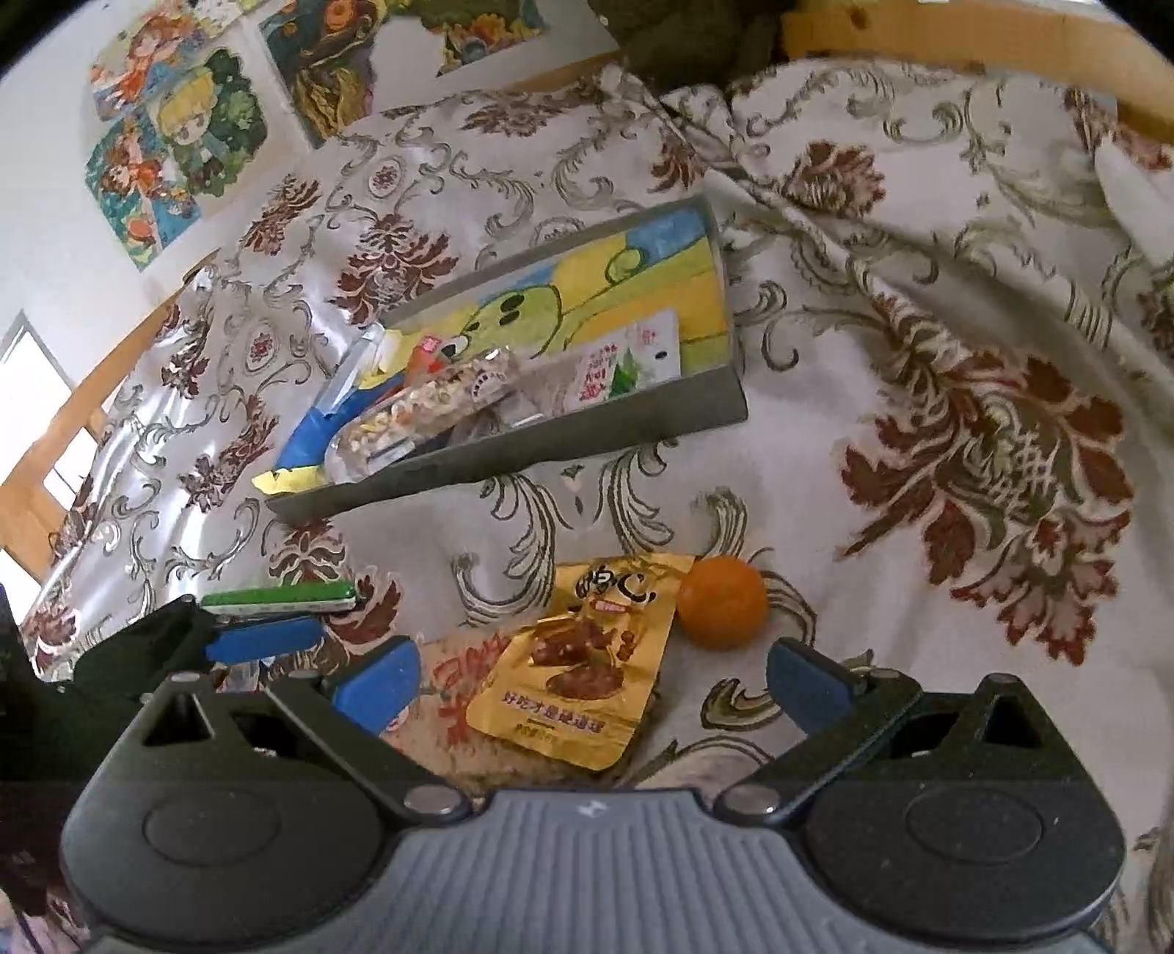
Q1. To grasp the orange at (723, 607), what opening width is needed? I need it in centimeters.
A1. About 3.4 cm

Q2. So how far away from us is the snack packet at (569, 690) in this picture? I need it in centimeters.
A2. About 19.2 cm

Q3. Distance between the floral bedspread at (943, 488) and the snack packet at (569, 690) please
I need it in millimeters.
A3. About 163 mm

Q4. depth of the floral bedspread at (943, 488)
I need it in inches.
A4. About 7.1 in

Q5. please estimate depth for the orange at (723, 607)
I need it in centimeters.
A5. About 19.3 cm

